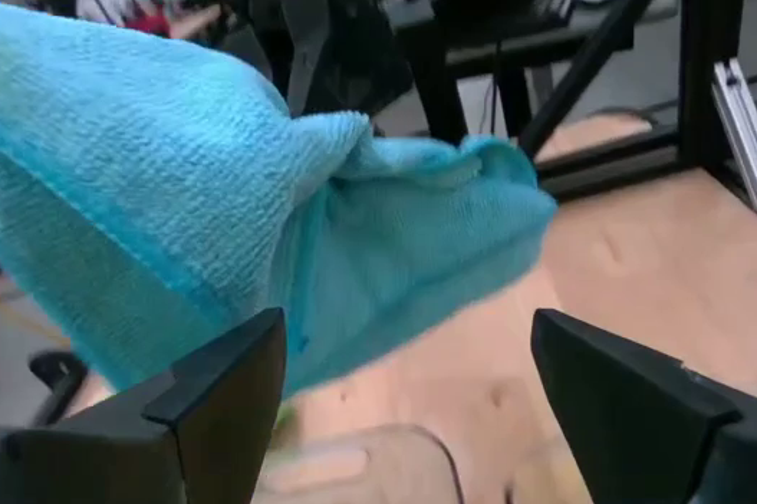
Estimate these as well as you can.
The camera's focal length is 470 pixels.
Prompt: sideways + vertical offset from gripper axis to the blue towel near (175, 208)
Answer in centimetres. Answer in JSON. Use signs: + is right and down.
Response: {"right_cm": -5.5, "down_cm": -2.9}

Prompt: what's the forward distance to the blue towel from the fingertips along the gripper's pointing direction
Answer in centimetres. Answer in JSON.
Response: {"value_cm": 0.7}

